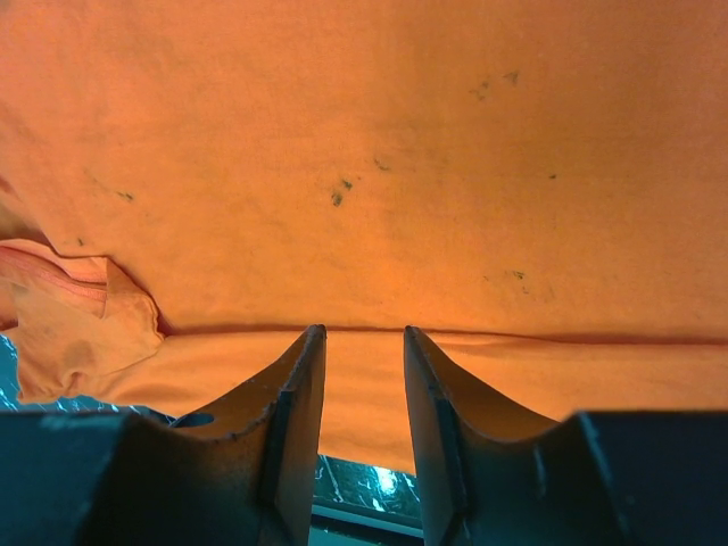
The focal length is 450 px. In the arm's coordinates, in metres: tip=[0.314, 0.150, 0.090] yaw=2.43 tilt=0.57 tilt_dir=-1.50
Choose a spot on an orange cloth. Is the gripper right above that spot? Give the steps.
Orange cloth: pixel (481, 170)
Where the gripper would land: (431, 252)
Error right in the picture ≈ 0.020 m
Error up in the picture ≈ 0.041 m
Picture right, in the arm's axes = (cos(yaw), sin(yaw)) = (cos(2.43), sin(2.43)) = (-0.757, 0.653)
Picture up, in the arm's axes = (-sin(yaw), cos(yaw)) = (-0.653, -0.757)
Move = error right * picture right + error up * picture up = 0.020 * (-0.757, 0.653) + 0.041 * (-0.653, -0.757) = (-0.042, -0.018) m
Goal = tip + move = (0.314, 0.150) + (-0.042, -0.018) = (0.272, 0.132) m
Length of the move = sqrt((-0.042)^2 + (-0.018)^2) = 0.046 m
Lined up (within 0.02 m)? 0.046 >= 0.02, so no
